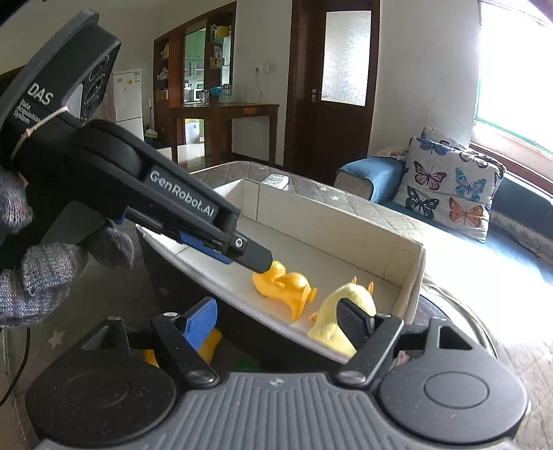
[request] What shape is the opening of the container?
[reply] The opening is rectangular.
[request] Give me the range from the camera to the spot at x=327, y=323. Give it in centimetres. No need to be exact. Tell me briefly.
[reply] 19 cm.
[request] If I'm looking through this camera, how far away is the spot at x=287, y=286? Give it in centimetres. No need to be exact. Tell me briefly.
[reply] That's 25 cm.
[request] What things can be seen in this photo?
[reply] Box, yellow toys, gripper, pillow, sofa, door, table, window
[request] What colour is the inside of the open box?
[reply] The inside of the box is white.
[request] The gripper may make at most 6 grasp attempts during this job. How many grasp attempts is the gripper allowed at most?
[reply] The gripper is allowed at most 6 grasp attempts.
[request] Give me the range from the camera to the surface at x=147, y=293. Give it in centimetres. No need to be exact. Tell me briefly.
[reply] The camera is 27 cm from the surface at x=147, y=293.
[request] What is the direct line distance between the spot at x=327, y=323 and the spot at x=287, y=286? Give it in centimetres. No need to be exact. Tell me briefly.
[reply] Estimated: 7 cm.
